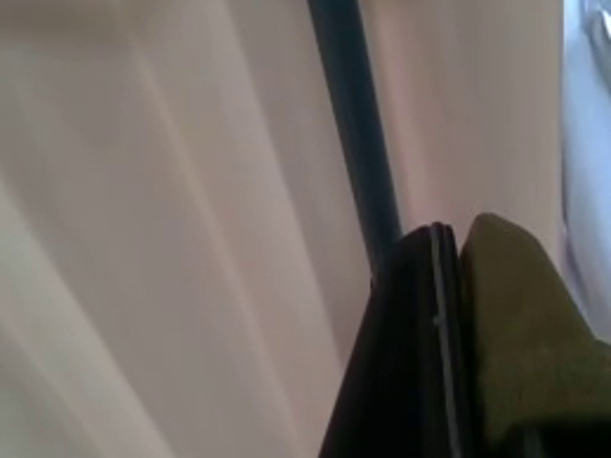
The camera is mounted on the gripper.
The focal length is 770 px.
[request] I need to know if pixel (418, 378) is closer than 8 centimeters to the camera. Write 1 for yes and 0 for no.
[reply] 0
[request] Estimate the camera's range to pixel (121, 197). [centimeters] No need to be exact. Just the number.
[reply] 60
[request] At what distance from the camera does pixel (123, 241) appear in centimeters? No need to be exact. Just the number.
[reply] 62
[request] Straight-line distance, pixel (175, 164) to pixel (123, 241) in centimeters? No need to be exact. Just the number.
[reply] 7
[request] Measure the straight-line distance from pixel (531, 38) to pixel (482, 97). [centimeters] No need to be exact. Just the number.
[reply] 6
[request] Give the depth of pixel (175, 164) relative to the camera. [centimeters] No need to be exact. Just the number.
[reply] 62
